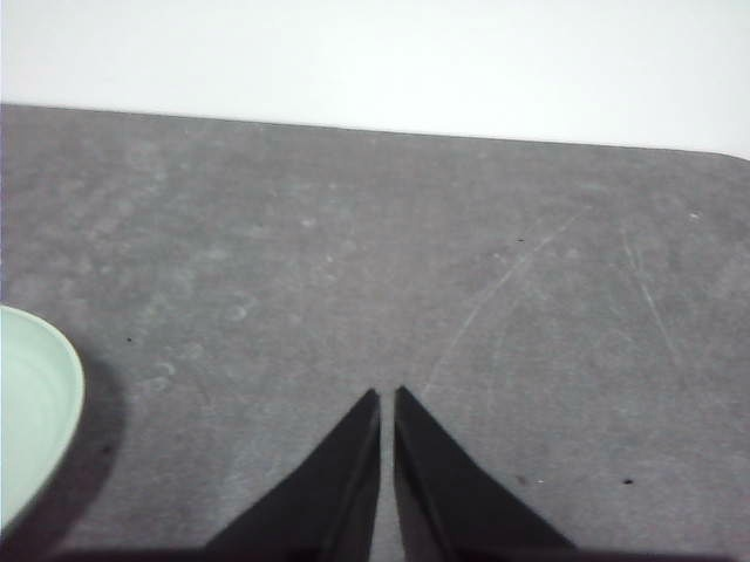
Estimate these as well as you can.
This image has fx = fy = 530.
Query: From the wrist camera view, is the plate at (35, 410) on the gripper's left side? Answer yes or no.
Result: Yes
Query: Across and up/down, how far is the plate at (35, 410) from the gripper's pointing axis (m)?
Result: left by 0.176; down by 0.085
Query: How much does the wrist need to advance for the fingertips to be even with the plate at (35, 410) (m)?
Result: 0.120
